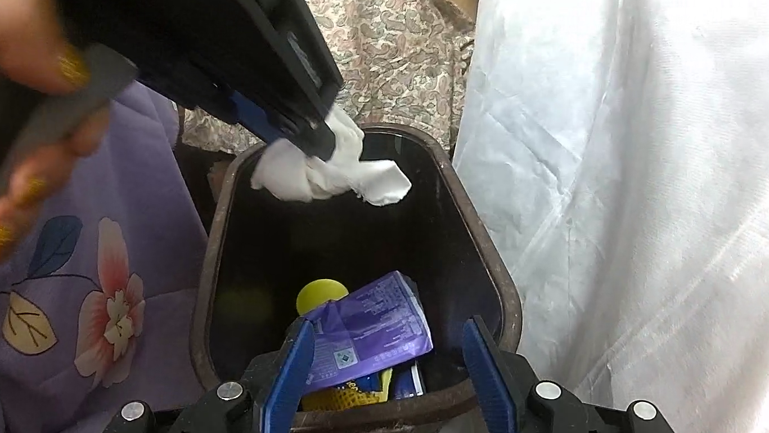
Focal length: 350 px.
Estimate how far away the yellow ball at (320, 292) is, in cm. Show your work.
Real size ~ 6.5 cm
Opposite edges: (296, 303), (341, 283)
Size in the image = sqrt((341 - 296)**2 + (303 - 283)**2) = 49 px
Depth = focal length * real size / size in the image = 350 * 6.5 / 49 = 46.4 cm
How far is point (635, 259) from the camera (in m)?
0.139
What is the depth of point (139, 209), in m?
0.264
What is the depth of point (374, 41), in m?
0.583
